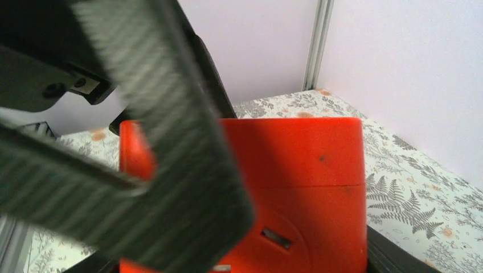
Input: how far is the hand from the cube at (302,170) at the finger tips
Output: around 0.051m
